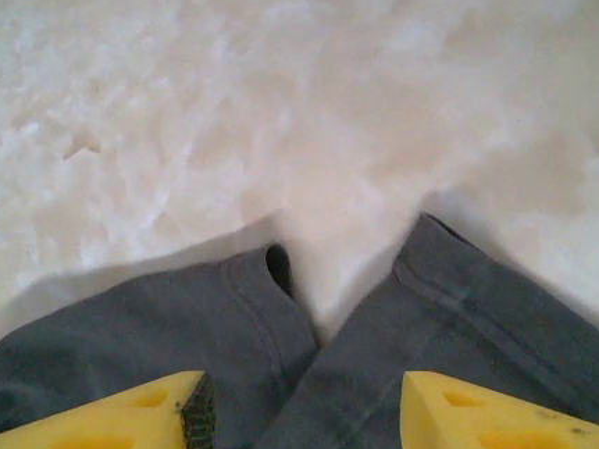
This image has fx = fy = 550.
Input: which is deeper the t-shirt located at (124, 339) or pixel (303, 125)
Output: t-shirt located at (124, 339)
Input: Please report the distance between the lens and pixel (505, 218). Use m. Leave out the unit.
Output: 0.162
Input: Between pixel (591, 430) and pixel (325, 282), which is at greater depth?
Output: pixel (325, 282)
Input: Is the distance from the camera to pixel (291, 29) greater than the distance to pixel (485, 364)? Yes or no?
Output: Yes
